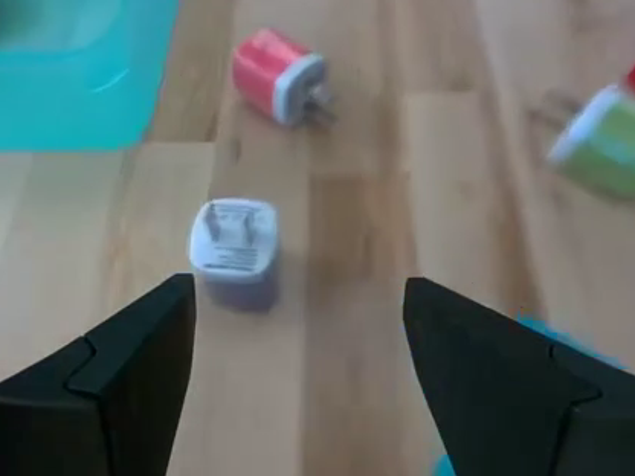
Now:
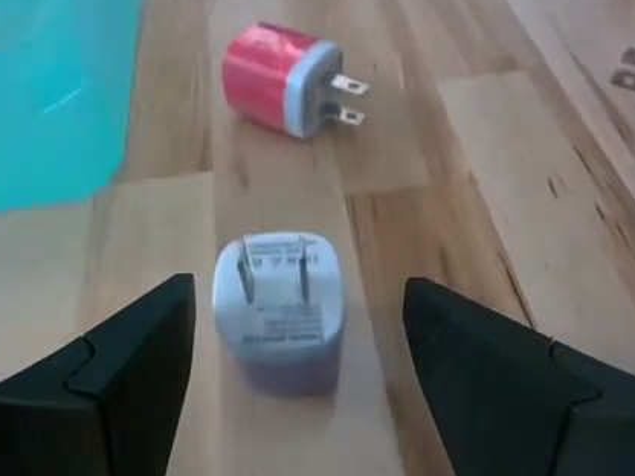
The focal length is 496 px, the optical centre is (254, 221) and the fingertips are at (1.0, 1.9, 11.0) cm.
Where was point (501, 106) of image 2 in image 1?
[447, 120]
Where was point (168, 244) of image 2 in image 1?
[172, 194]
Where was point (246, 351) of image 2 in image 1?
[205, 273]
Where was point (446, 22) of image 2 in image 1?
[427, 40]
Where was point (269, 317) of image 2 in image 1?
[221, 253]
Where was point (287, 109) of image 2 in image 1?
[275, 104]
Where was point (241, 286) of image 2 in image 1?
[208, 230]
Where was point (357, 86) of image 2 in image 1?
[323, 97]
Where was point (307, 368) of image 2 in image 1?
[246, 289]
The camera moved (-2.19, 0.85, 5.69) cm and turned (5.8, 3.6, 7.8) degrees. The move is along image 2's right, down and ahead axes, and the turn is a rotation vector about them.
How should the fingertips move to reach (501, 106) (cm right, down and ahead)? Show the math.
In image 1: (447, 120)
Lens distortion: small
With the camera's turn undone = (447, 120) rotated by (-5.8, -3.6, -7.8) degrees = (398, 151)
Disparity in x = 398 - 501 = -103 px
Pixels from centre = 398 - 254 = 144 px
Depth = (focal length × move right - pixels from centre × move ahead) / disparity = (496 × (-2.19) - 144 × 5.69) / (-103) = (-1086.24 - 819.36) / (-103) = -1905.6 / (-103) = 18.5 cm
Right of the camera = (x - centre x) × depth / focal length = (501 - 254) × 18.5 / 496 = 9.2 cm
Down from the camera = (y - centre y) × depth / focal length = (106 - 221) × 18.5 / 496 = -4.3 cm
Offset = (right, down, depth) - fingertips = (9.2, -4.3, 18.5) - (1.0, 1.9, 11.0) = (8.2, -6.2, 7.5) cm
If I closed now, would that point be between the fingertips? no
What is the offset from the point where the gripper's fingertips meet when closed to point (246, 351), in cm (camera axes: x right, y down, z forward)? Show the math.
In image 1: (205, 273)
Lens distortion: small
With the camera's turn undone = (205, 273) rotated by (-5.8, -3.6, -7.8) degrees = (183, 333)
Disparity in x = 183 - 246 = -63 px
Pixels from centre = 183 - 254 = -71 px
Depth = (focal length × move right - pixels from centre × move ahead) / disparity = (496 × (-2.19) - (-71) × 5.69) / (-63) = (-1086.24 - (-403.99)) / (-63) = -682.25 / (-63) = 10.8 cm
Right of the camera = (x - centre x) × depth / focal length = (246 - 254) × 10.8 / 496 = -0.2 cm
Down from the camera = (y - centre y) × depth / focal length = (351 - 221) × 10.8 / 496 = 2.8 cm
Offset = (right, down, depth) - fingertips = (-0.2, 2.8, 10.8) - (1.0, 1.9, 11.0) = (-1.2, 0.9, -0.2) cm
If I closed now, would that point be between the fingertips? yes
